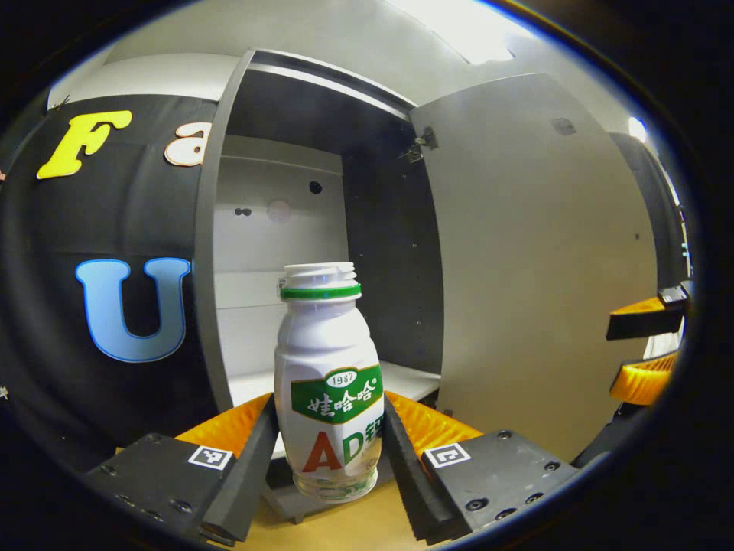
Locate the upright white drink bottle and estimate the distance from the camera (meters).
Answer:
(329, 382), 0.092 meters

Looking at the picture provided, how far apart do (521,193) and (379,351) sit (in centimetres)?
44.8

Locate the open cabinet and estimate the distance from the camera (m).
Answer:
[267,230], 0.463 m

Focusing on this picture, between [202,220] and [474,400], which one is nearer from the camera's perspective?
[202,220]

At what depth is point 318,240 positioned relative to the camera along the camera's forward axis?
0.54 metres

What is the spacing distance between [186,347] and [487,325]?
650 millimetres

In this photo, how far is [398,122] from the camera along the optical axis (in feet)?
1.36

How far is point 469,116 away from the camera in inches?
12.26

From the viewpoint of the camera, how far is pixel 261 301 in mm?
442

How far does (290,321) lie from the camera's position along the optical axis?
0.343 ft

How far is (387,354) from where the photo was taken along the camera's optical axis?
505 mm

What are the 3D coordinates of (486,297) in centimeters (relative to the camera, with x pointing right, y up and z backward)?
(18.3, -3.6, -33.9)

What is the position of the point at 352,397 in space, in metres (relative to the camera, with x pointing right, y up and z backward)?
(-0.005, -0.061, -0.096)

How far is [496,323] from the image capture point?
12.80 inches

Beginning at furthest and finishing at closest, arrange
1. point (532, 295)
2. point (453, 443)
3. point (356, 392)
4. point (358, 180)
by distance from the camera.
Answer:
point (358, 180)
point (532, 295)
point (356, 392)
point (453, 443)

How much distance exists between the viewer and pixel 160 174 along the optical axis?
436 mm

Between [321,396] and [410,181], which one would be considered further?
[410,181]

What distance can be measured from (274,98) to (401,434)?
1.742 ft

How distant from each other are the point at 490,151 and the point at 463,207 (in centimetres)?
12.0
